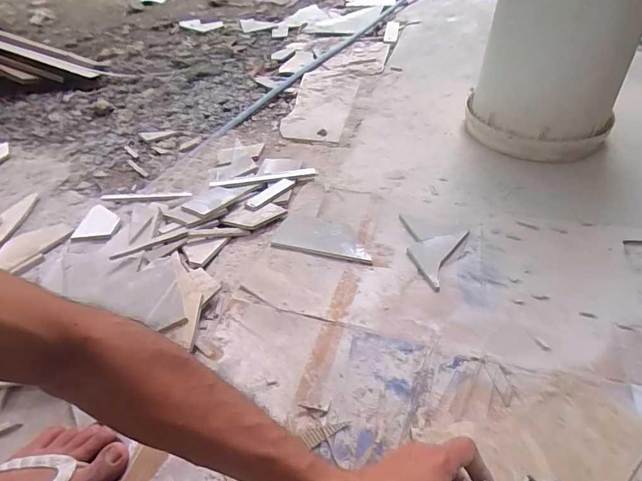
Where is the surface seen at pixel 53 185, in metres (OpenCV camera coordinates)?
(-0.629, -0.130, 0.946)

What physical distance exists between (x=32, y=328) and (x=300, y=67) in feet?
4.472

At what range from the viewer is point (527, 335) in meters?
0.570

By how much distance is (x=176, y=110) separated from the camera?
1.248m

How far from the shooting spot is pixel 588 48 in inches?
31.75

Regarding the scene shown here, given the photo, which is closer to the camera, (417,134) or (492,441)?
(492,441)

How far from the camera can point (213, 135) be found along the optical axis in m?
1.135

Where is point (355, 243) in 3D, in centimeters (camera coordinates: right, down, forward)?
(6.3, 0.5, 73.6)

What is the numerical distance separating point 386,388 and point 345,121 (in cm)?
80.4

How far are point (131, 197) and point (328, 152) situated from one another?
472mm

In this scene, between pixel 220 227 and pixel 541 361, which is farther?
pixel 220 227

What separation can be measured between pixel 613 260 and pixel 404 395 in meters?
0.437

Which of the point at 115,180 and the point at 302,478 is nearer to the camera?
the point at 302,478

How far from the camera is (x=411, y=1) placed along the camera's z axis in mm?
2139

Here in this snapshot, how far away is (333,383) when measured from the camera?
53.3cm

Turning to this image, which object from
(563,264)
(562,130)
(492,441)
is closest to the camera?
(492,441)

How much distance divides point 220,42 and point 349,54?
54.6cm

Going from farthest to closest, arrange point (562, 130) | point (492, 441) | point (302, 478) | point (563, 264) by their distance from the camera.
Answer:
point (562, 130)
point (563, 264)
point (492, 441)
point (302, 478)

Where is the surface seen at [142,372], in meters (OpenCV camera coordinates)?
(-0.133, 0.098, 0.301)

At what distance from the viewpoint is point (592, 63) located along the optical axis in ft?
2.694

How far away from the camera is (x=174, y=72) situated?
4.769ft

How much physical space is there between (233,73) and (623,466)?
4.878 feet

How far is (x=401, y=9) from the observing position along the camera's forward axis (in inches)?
81.92
